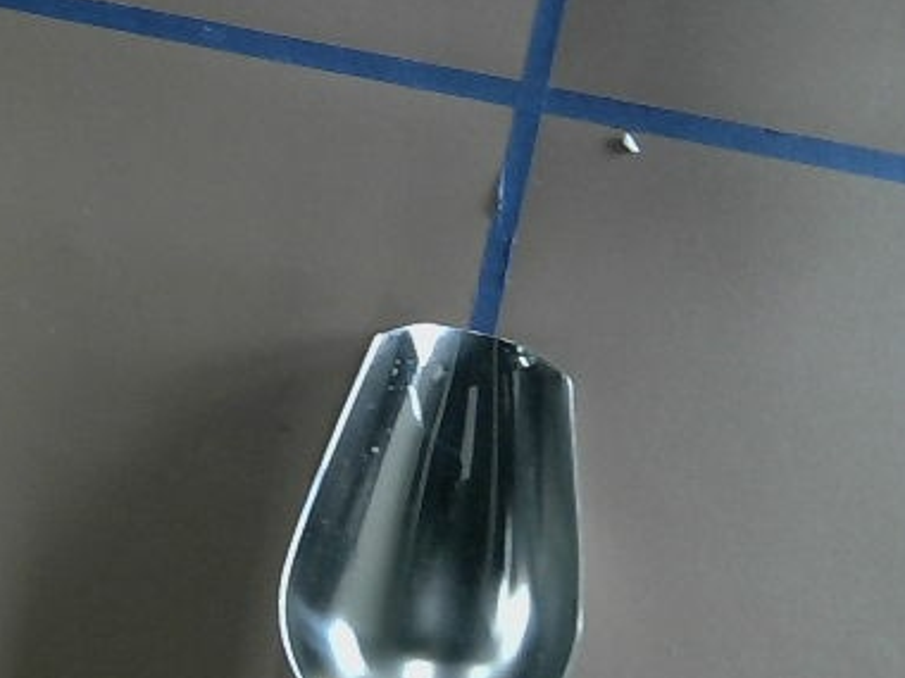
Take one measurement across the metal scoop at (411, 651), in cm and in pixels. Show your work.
Real size ≈ 9.4 cm
Edge pixels: (290, 655), (575, 646)
Apparent size = √((575 - 290)² + (655 - 646)²) = 285 px
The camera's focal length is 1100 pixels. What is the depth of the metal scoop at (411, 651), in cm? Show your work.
Distance = focal length × real size / apparent size = 1100 × 9.4 / 285 = 36.3 cm
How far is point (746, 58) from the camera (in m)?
0.409
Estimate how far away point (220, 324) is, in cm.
41.2
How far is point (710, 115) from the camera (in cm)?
40.8
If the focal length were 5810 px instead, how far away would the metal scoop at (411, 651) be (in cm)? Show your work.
Distance = focal length × real size / apparent size = 5810 × 9.4 / 285 = 191.6 cm
